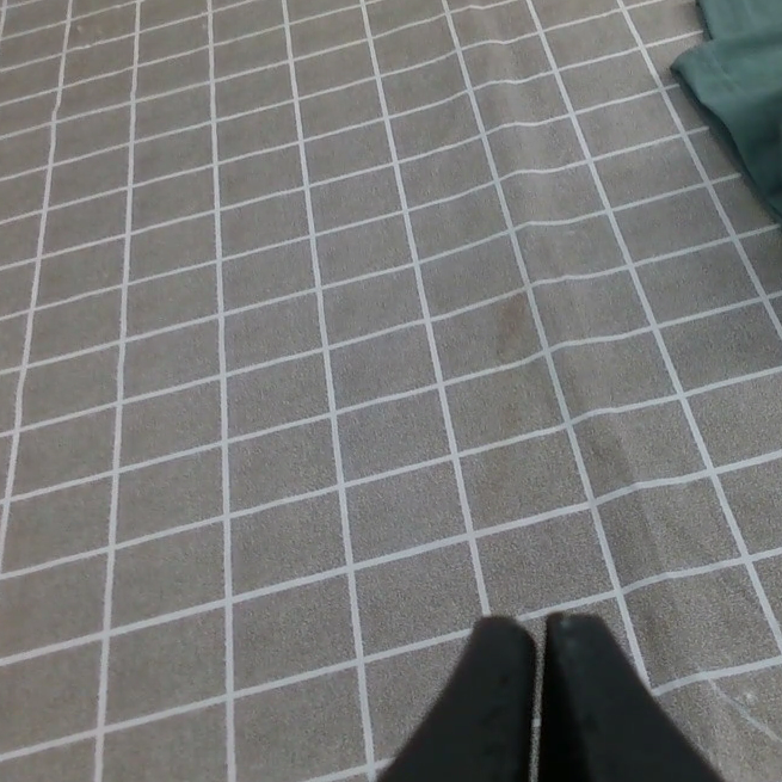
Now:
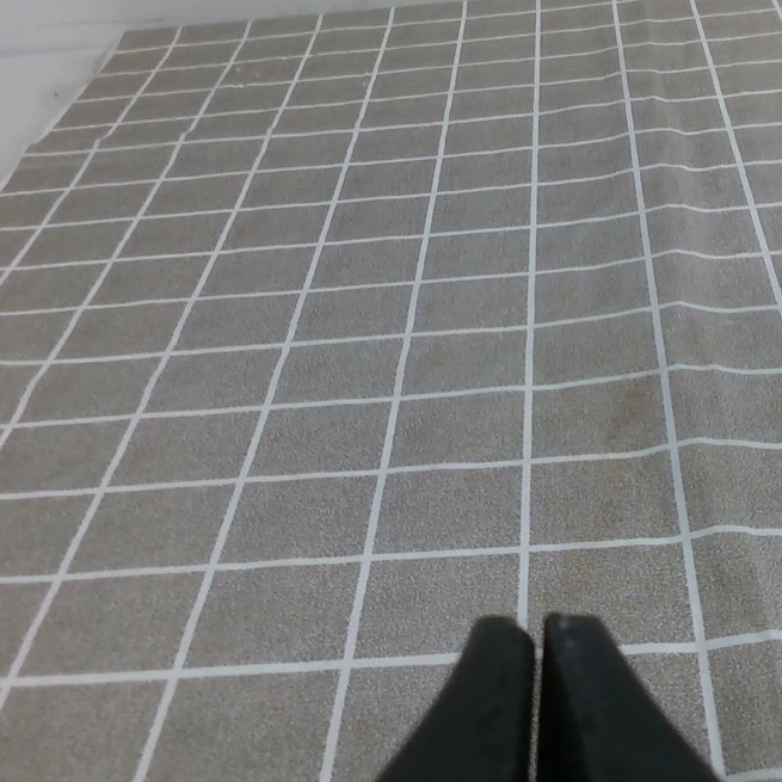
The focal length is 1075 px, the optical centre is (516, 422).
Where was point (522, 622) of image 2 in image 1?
[465, 512]
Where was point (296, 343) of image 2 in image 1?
[228, 312]
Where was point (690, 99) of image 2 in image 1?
[502, 3]
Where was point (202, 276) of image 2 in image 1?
[124, 260]
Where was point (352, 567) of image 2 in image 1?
[332, 495]
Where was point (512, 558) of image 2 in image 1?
[448, 464]
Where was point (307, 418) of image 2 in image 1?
[259, 379]
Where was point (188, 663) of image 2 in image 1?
[234, 591]
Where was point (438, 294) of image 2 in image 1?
[333, 244]
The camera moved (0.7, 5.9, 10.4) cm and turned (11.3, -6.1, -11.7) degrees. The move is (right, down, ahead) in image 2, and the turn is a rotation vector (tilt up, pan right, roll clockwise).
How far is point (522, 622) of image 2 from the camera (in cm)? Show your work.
Match in image 1: (465, 512)
Lens distortion: small
Without the rotation = (465, 512) rotated by (-11.3, 6.1, 11.7) degrees = (539, 730)
Parallax in y = 730 - 622 = 108 px
Pixels from centre = 730 - 422 = 308 px
Depth = (focal length * move down - pixels from centre * move ahead) / parallax = (1075 * 5.9 - 308 * 10.4) / 108 = (6342.5 - 3203.2) / 108 = 3139.3 / 108 = 29.1 cm
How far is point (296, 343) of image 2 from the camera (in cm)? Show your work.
Match in image 1: (228, 312)
Lens distortion: small
Without the rotation = (228, 312) rotated by (-11.3, 6.1, 11.7) degrees = (354, 480)
Parallax in y = 480 - 343 = 137 px
Pixels from centre = 480 - 422 = 58 px
Depth = (focal length * move down - pixels from centre * move ahead) / parallax = (1075 * 5.9 - 58 * 10.4) / 137 = (6342.5 - 603.2) / 137 = 5739.3 / 137 = 41.9 cm
